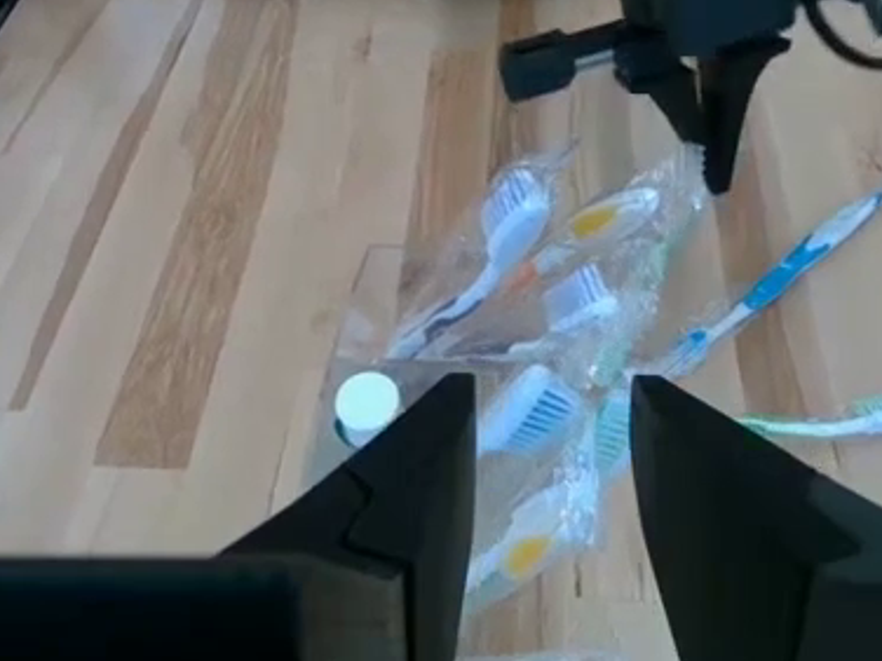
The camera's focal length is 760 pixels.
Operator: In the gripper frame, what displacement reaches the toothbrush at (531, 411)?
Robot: Right: 0.1 cm; down: 3.7 cm; forward: 5.9 cm.
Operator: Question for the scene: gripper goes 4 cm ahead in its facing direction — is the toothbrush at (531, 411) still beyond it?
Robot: Yes.
